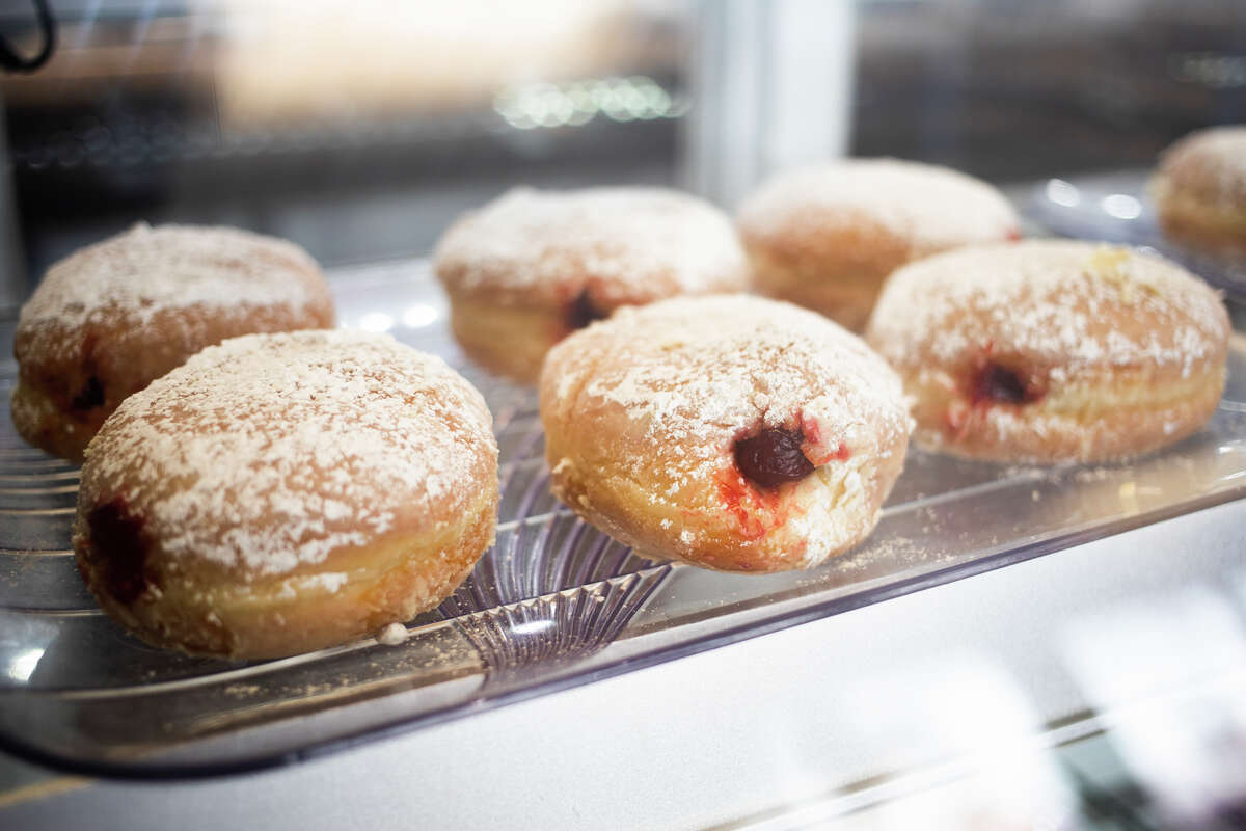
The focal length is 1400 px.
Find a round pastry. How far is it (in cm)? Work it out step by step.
Pixel: (287, 496)
Opposite edges: (74, 544), (496, 444)
Apparent size = √((496 − 74)² + (544 − 444)²) = 434 px
Physical size ≈ 8.8 cm
Depth = focal length × physical size / apparent size = 1400 × 8.8 / 434 = 28.4 cm
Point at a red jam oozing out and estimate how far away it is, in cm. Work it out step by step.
Pixel: (770, 474)
Opposite edges: (733, 514), (816, 423)
Apparent size = √((816 − 733)² + (514 − 423)²) = 123 px
Physical size ≈ 2.8 cm
Depth = focal length × physical size / apparent size = 1400 × 2.8 / 123 = 31.9 cm
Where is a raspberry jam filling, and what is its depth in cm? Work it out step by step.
Pixel: (119, 550)
Opposite edges: (107, 502), (132, 601)
Apparent size = √((132 − 107)² + (601 − 502)²) = 102 px
Physical size ≈ 2.1 cm
Depth = focal length × physical size / apparent size = 1400 × 2.1 / 102 = 28.8 cm
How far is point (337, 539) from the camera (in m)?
0.276
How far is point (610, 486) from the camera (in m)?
0.320
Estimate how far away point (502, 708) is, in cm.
26.3
